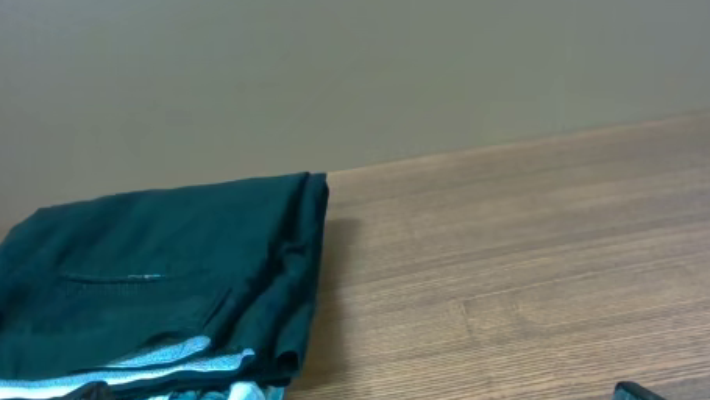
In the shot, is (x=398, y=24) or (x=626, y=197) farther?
(x=398, y=24)

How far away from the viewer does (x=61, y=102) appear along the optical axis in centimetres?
57.8

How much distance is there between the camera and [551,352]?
317mm

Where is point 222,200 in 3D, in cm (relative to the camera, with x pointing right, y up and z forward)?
(-11.8, -0.1, 45.3)

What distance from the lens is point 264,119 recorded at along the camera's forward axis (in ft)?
1.96

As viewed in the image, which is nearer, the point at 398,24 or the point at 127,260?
the point at 127,260

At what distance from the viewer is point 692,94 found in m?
0.61

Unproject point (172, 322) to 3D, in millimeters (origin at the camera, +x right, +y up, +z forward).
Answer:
(-105, -71, 291)

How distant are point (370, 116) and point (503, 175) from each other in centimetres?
16.8

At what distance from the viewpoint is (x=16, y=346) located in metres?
0.32

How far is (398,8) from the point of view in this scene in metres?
0.55

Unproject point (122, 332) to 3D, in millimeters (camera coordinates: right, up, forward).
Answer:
(-140, -80, 304)

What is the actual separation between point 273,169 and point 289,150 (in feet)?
0.10

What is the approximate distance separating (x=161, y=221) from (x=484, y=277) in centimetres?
27.6

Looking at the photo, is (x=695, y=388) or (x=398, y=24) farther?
(x=398, y=24)

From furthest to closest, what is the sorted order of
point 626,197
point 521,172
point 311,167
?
point 311,167, point 521,172, point 626,197

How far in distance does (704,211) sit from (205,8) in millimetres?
517

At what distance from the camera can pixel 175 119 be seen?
592mm

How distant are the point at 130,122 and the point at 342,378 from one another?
16.51 inches

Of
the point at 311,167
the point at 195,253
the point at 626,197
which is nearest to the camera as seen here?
the point at 195,253

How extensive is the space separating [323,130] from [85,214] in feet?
0.90

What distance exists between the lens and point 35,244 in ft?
1.30

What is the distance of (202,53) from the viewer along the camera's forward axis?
22.10 inches
